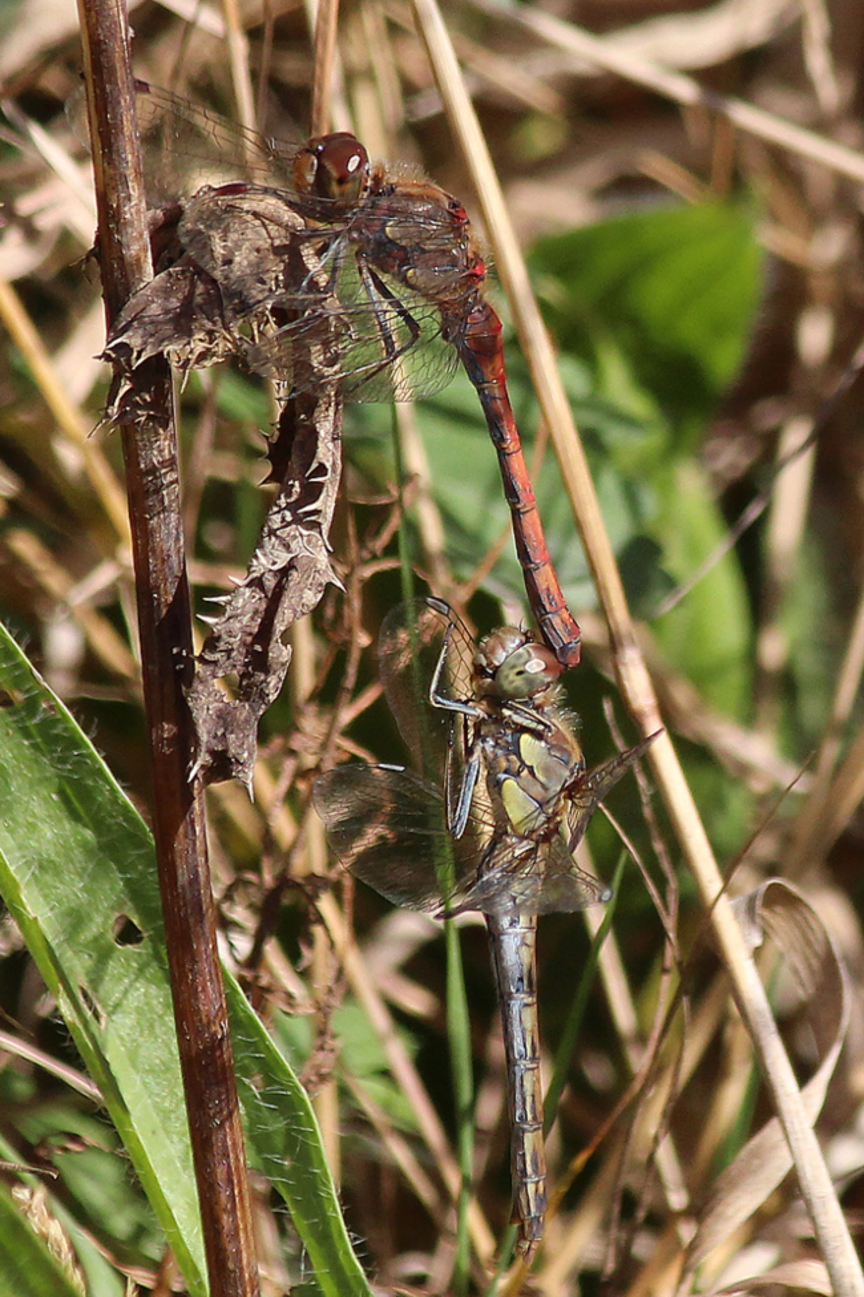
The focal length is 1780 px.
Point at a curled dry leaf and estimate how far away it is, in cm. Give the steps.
Pixel: (827, 1034)
Edge pixels: (687, 1289), (811, 906)
Size in the image = sqrt((811 - 687)**2 + (1289 - 906)**2) = 403 px
Physical size ~ 2.8 cm
Depth = focal length * physical size / size in the image = 1780 * 2.8 / 403 = 12.4 cm
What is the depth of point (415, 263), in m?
0.117
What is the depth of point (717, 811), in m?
0.153
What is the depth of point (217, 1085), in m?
0.098
